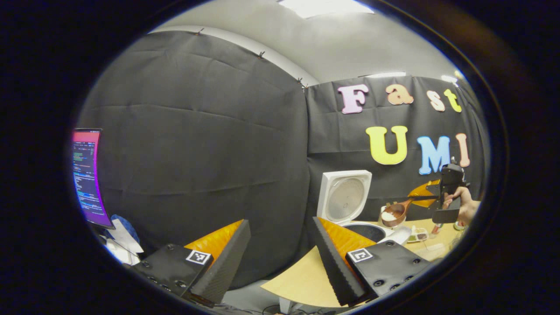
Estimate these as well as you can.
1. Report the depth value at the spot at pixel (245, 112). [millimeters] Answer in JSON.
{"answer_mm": 771}
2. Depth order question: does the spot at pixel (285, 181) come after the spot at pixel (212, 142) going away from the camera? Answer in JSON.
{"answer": true}
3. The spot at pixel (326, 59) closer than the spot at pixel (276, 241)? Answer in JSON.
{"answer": false}
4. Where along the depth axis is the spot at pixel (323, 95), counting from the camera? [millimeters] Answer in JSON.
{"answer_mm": 1264}
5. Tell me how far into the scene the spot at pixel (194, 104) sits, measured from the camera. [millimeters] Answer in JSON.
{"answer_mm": 509}
